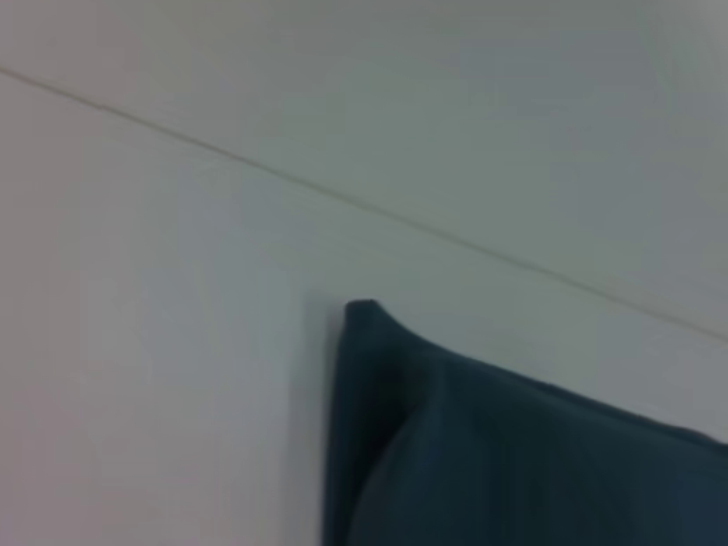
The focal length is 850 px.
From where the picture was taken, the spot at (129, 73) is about 0.333 meters away.
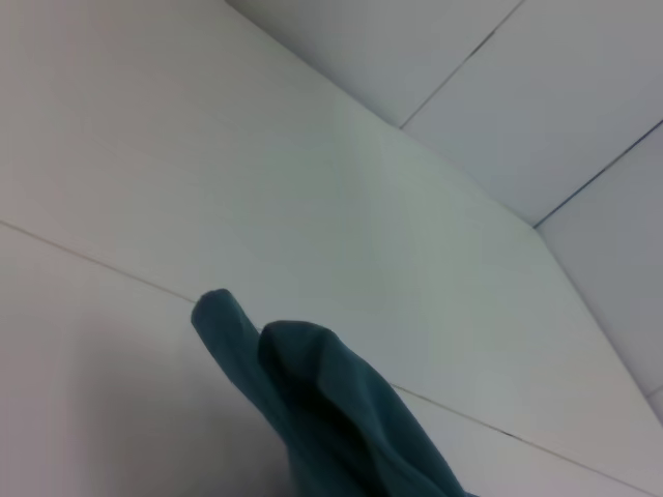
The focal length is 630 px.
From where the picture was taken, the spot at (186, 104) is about 0.561 meters away.
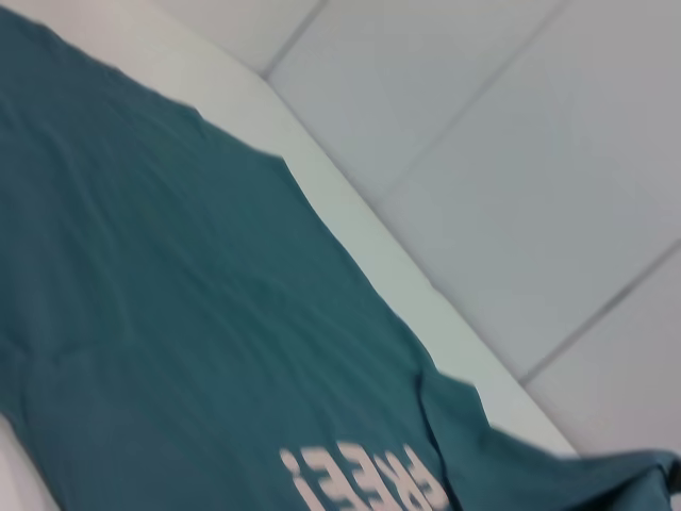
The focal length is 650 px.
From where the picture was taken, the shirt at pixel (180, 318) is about 0.389 meters away.
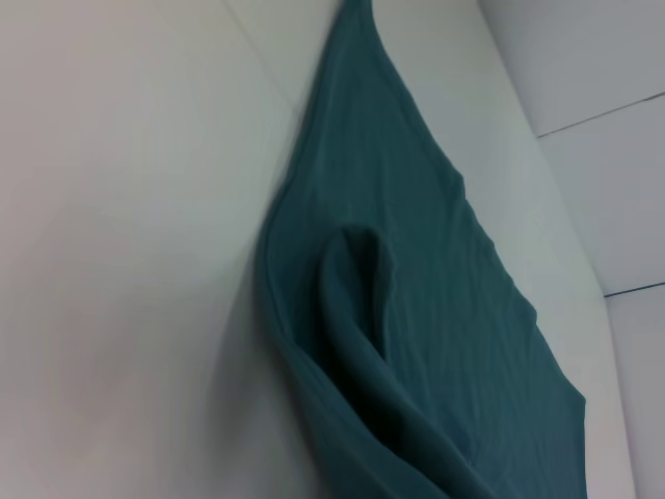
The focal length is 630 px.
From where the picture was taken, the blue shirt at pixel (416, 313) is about 0.399 meters away.
